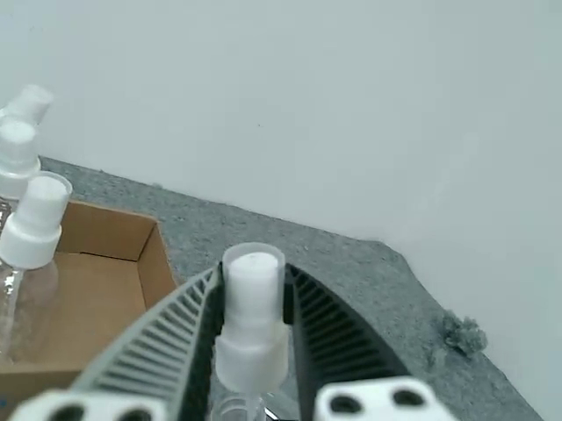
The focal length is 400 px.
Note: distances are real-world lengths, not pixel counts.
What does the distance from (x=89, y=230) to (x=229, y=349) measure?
0.356 metres

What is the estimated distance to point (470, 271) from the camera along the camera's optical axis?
0.776 metres

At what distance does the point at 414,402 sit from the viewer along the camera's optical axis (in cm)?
7.4

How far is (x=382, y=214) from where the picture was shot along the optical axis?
84.5 cm

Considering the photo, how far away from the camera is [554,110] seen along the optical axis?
2.254 ft

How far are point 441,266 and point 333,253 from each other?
25.0 cm

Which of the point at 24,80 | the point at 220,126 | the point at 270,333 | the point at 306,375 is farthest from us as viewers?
the point at 220,126

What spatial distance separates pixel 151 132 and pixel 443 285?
63.5 cm

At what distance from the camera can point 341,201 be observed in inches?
30.83

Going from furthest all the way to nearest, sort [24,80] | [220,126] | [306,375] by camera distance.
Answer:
[220,126] > [24,80] > [306,375]

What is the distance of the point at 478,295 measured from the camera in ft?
2.482

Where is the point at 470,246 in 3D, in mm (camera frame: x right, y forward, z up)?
(376, 783, -64)

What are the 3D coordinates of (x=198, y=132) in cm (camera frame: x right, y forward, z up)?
(-12.2, 59.7, 12.3)

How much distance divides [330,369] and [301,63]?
1.860 ft

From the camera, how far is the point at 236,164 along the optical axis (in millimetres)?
653

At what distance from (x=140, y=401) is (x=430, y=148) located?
78.8 centimetres

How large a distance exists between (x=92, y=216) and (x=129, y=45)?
0.223 metres

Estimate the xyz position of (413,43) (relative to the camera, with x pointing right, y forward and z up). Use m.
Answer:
(0.212, 0.631, 0.270)

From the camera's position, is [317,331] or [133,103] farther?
[133,103]

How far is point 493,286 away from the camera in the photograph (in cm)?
73.6

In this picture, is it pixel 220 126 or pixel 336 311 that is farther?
pixel 220 126

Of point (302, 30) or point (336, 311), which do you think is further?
point (302, 30)

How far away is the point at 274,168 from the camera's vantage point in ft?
2.248
